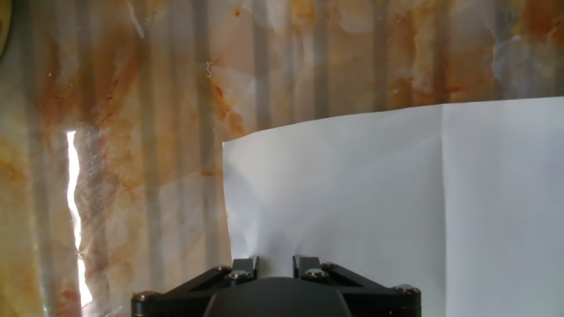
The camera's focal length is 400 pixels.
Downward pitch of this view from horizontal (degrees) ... 84
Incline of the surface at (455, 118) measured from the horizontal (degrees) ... 1
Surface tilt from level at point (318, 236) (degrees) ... 24
